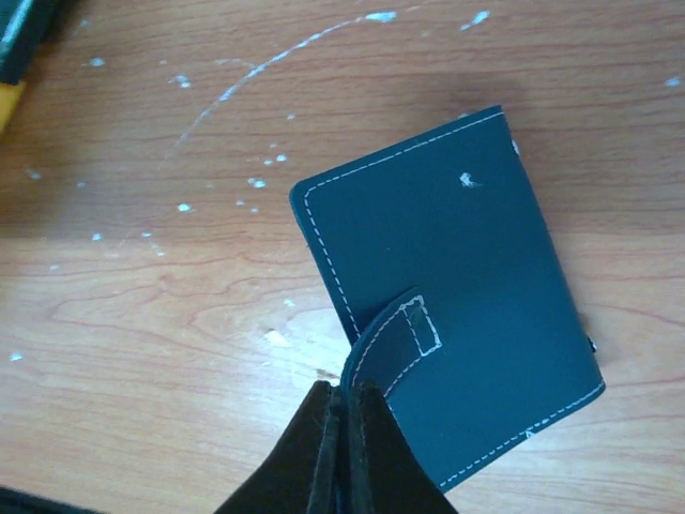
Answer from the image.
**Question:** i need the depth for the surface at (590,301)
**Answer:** 150 millimetres

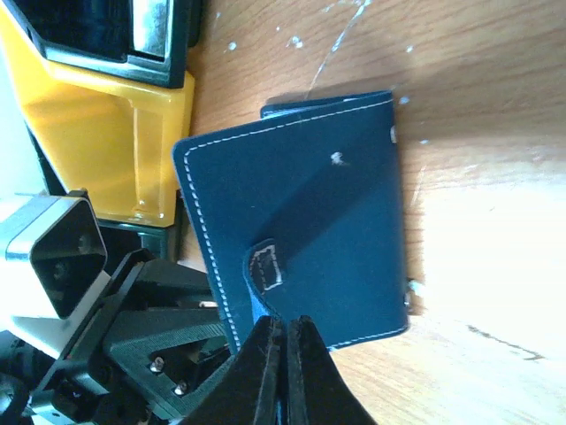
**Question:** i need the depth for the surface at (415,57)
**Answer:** 118 millimetres

